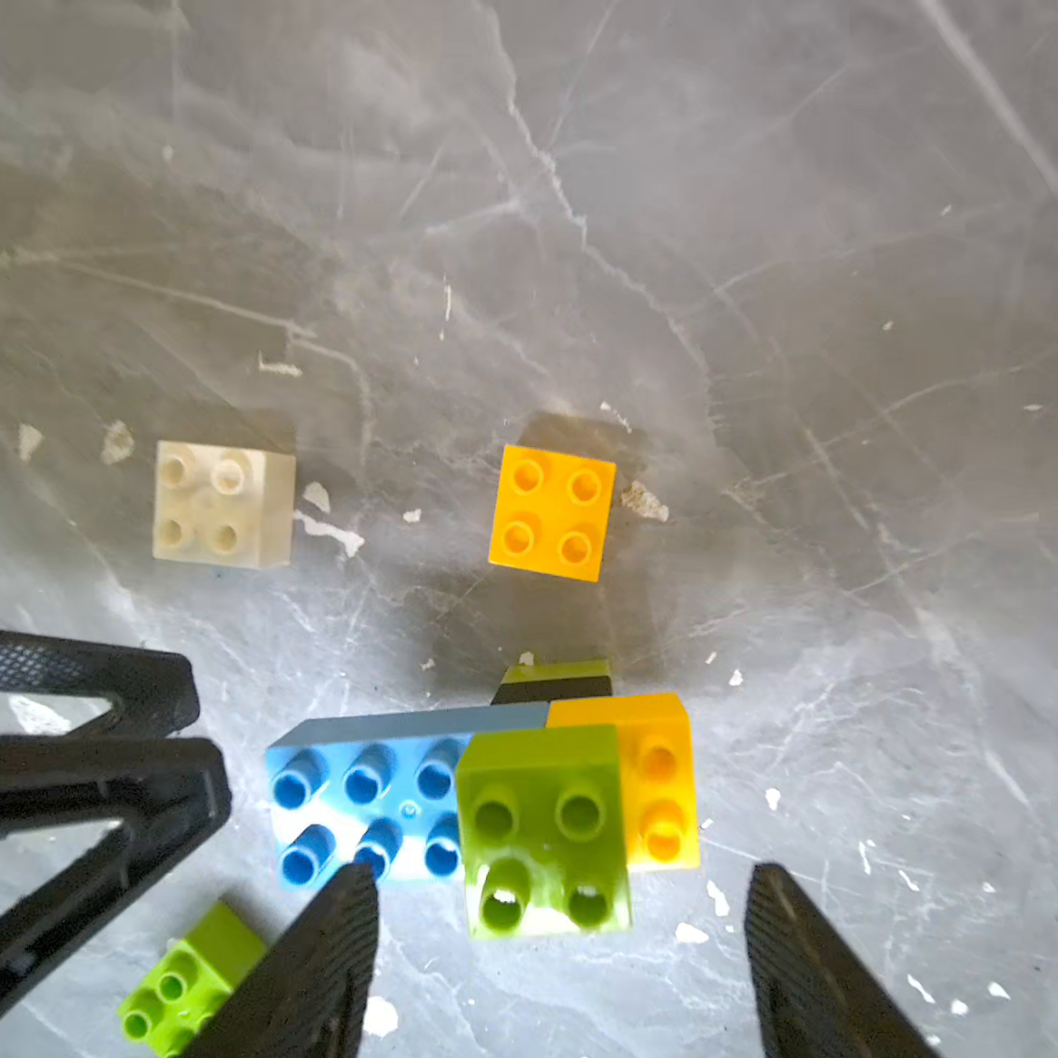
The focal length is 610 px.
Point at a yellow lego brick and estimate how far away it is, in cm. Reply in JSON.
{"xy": [557, 489], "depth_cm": 17.0}
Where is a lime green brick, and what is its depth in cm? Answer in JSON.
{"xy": [538, 781], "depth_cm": 11.3}
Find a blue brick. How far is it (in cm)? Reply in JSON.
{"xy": [362, 774], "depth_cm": 13.6}
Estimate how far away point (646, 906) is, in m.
0.194
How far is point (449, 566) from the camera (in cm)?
19.2
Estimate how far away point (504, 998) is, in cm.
19.8
